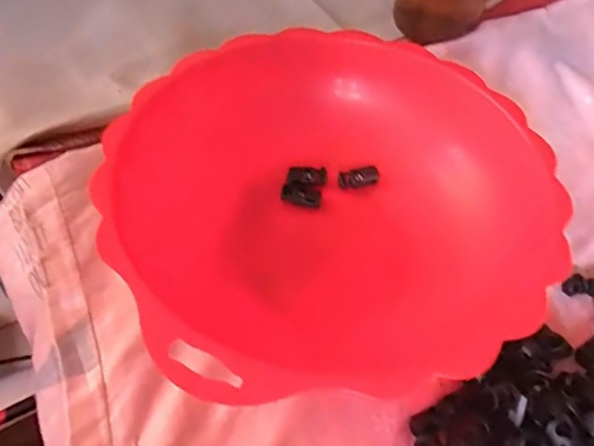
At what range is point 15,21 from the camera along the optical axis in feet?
1.484

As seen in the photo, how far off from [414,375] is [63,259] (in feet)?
0.709

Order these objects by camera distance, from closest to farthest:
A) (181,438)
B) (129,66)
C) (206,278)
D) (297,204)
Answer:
(181,438) < (206,278) < (297,204) < (129,66)

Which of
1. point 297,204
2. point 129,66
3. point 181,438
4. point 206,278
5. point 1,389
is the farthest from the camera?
point 1,389

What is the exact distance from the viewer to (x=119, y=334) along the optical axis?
0.318 meters

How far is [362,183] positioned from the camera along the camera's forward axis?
38.9 cm

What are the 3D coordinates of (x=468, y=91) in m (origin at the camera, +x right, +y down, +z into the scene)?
(0.105, -0.080, 0.349)

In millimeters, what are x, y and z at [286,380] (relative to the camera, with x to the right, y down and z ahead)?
(-4, 65, 238)

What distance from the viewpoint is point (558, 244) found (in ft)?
0.934

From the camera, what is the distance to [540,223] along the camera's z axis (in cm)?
29.5

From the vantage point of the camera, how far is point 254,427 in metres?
0.293

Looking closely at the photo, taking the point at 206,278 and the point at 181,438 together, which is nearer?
the point at 181,438

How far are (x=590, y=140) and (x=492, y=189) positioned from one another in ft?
0.564

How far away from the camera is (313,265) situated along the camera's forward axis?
35.0 cm

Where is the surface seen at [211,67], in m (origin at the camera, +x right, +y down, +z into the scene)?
(-0.054, -0.098, 0.359)

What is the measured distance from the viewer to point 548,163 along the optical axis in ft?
1.048

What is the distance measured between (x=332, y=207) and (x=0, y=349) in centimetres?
46.9

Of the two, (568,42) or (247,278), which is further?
(568,42)

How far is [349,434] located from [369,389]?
2.7cm

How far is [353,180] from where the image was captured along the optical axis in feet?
1.278

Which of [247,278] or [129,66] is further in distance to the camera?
[129,66]

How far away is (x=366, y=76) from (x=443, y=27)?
0.173m

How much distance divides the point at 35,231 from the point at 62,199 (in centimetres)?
2.7
